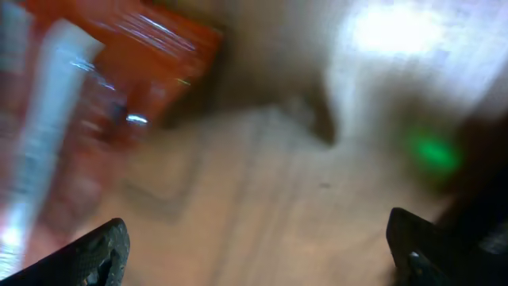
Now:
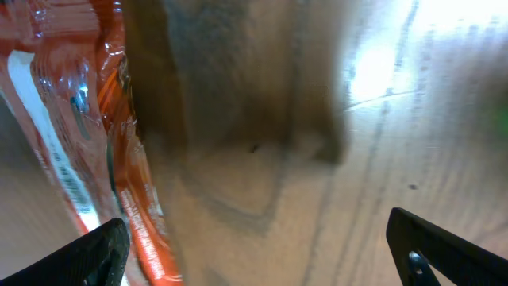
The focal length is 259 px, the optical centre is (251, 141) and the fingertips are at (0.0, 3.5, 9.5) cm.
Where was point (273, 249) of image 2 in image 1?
[184, 238]
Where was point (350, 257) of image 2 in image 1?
[261, 252]
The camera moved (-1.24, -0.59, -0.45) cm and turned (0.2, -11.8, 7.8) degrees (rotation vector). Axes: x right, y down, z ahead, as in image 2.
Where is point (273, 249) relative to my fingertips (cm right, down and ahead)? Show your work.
Same point in image 1: (184, 238)
Lens distortion: small
With the camera's turn undone = (184, 238) rotated by (-0.2, 11.8, -7.8) degrees = (252, 241)
Disparity in x = 252 - 273 = -21 px
Pixels from centre = 252 - 251 = 1 px
Depth = (focal length * move right - pixels from centre * move ahead) / disparity = (259 * (-1.24) - 1 * (-0.45)) / (-21) = (-321.16 - (-0.45)) / (-21) = -320.71 / (-21) = 15.3 cm
Right of the camera = (x - centre x) * depth / focal length = (273 - 251) * 15.3 / 259 = 1.3 cm
Down from the camera = (y - centre y) * depth / focal length = (249 - 141) * 15.3 / 259 = 6.4 cm
From the fingertips = (right, down, depth) - fingertips = (1.3, 6.4, 15.3) - (0.0, 3.5, 9.5) = (1.3, 2.9, 5.8) cm
Would the fingertips close on that exact spot? no
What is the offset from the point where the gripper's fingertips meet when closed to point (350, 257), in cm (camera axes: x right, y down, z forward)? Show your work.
Same point in image 1: (261, 252)
Lens distortion: small
With the camera's turn undone = (261, 252) rotated by (-0.2, 11.8, -7.8) degrees = (331, 251)
Disparity in x = 331 - 350 = -19 px
Pixels from centre = 331 - 251 = 80 px
Depth = (focal length * move right - pixels from centre * move ahead) / disparity = (259 * (-1.24) - 80 * (-0.45)) / (-19) = (-321.16 - (-36)) / (-19) = -285.16 / (-19) = 15.0 cm
Right of the camera = (x - centre x) * depth / focal length = (350 - 251) * 15.0 / 259 = 5.7 cm
Down from the camera = (y - centre y) * depth / focal length = (257 - 141) * 15.0 / 259 = 6.7 cm
From the fingertips = (right, down, depth) - fingertips = (5.7, 6.7, 15.0) - (0.0, 3.5, 9.5) = (5.7, 3.2, 5.5) cm
Would the fingertips close on that exact spot? no
